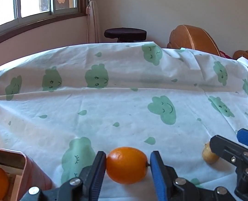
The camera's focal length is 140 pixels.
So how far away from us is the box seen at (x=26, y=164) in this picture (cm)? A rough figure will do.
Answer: It's roughly 8 cm from the lens.
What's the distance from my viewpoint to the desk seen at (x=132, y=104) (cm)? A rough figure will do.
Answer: The depth is 22 cm.
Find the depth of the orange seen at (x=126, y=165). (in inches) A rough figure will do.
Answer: Maybe 4 in.
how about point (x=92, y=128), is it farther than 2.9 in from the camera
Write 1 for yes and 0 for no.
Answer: 1
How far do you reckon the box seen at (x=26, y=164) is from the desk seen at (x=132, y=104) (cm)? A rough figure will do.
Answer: They're about 17 cm apart.
